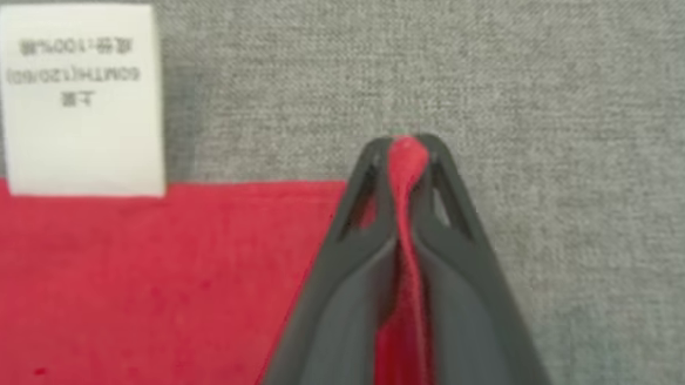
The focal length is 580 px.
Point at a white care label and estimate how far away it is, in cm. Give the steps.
Location: (78, 48)
Endpoints: (77, 3), (82, 196)
Size in the image = √((82 - 77)² + (196 - 3)²) = 193 px
Actual size ≈ 3.3 cm
Depth = focal length · actual size / size in the image = 580 · 3.3 / 193 = 9.9 cm
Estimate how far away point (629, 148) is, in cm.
10.5
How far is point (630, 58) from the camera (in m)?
0.113
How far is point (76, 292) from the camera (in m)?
0.095
